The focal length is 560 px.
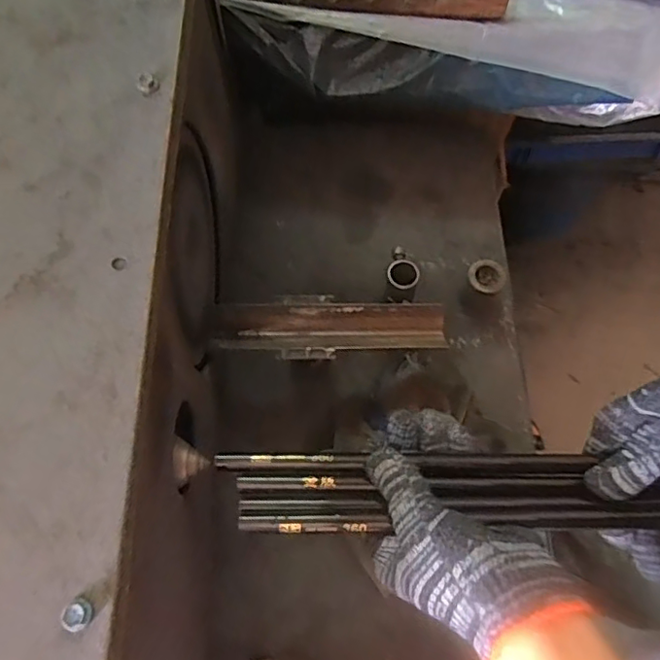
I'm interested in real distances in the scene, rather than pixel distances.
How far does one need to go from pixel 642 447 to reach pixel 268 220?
36.8 cm

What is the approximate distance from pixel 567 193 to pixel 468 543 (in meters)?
1.06

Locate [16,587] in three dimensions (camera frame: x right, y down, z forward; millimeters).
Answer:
(-125, 103, 223)

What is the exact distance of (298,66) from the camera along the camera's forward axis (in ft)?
1.59

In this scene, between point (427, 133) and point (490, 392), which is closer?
point (490, 392)

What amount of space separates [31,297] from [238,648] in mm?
291

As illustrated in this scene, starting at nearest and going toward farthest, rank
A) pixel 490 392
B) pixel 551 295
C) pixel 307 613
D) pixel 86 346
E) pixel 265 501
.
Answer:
pixel 86 346 → pixel 265 501 → pixel 307 613 → pixel 490 392 → pixel 551 295

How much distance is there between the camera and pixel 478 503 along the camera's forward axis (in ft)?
1.13

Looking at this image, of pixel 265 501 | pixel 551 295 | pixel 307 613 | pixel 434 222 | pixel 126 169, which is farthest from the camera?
pixel 551 295

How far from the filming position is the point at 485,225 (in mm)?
546

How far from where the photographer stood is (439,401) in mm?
460

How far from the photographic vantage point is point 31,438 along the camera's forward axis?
243 mm

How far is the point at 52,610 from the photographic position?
219 mm

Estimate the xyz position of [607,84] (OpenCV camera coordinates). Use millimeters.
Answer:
(243, -215, 488)

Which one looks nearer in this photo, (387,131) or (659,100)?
(659,100)

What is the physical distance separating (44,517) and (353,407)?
276mm

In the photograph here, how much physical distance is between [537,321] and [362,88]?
3.165ft

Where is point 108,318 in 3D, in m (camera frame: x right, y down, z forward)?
(-0.105, -0.006, 0.266)

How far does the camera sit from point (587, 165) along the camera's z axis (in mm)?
1113

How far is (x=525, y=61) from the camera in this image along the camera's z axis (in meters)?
0.47

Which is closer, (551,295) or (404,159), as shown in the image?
(404,159)

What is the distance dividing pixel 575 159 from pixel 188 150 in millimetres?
940

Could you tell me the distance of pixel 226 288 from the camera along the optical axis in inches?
19.79
